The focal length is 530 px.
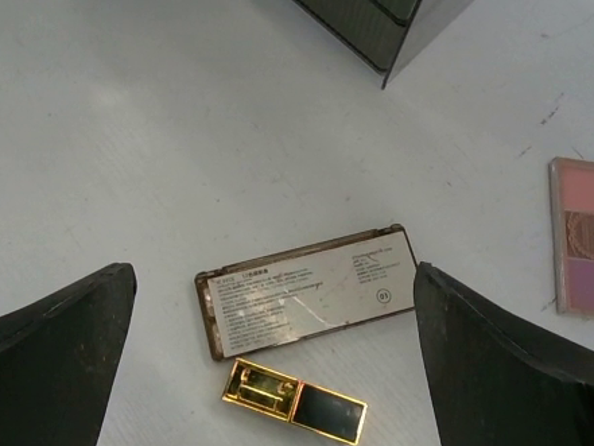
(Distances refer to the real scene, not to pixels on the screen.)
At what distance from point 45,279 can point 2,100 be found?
125mm

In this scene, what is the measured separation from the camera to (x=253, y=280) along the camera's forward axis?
11.86 inches

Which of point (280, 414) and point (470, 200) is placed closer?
point (280, 414)

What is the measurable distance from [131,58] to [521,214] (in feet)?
0.916

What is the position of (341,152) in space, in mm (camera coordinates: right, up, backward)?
(29, 46, -345)

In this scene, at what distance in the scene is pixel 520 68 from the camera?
1.248ft

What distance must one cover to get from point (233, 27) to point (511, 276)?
250mm

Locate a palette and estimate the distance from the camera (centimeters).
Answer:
[307,309], 29.9 centimeters

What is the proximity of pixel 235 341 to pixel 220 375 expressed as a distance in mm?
22

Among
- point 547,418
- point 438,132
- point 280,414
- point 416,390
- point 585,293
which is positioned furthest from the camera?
point 438,132

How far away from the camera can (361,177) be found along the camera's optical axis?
0.341m

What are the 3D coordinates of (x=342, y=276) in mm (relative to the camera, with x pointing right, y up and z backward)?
(26, -31, -307)

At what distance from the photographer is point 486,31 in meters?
0.388

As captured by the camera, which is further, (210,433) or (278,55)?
(278,55)

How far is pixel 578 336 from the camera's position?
320 mm

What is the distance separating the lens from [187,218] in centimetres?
32.1

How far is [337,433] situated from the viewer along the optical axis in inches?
10.59

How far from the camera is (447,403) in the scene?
0.393ft
